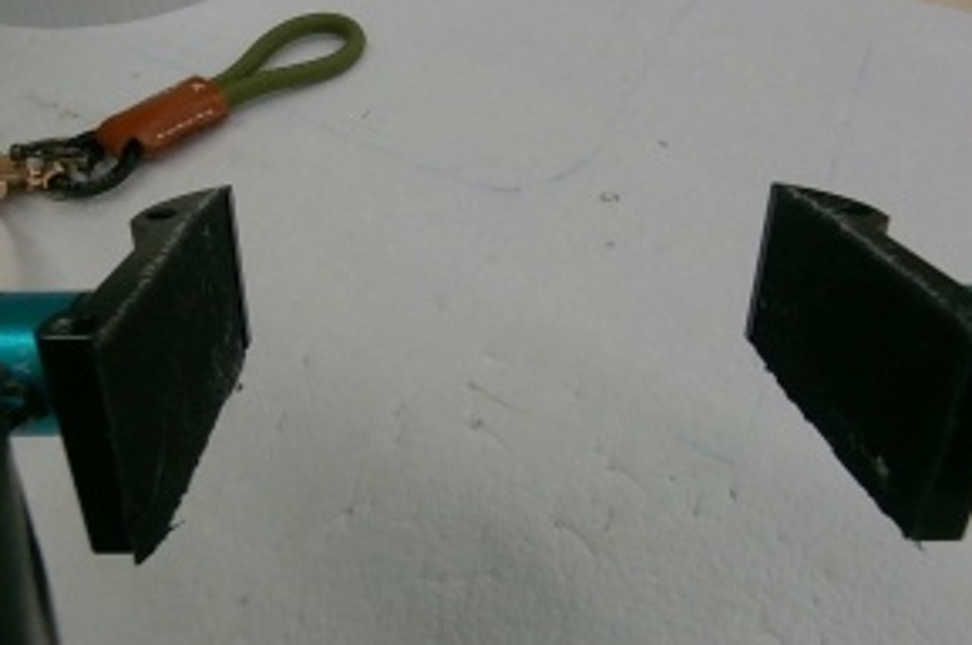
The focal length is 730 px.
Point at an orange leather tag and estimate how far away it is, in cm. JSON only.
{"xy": [179, 112], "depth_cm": 23.2}
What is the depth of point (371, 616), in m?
0.145
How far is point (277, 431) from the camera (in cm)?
17.2
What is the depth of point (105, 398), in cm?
7.1
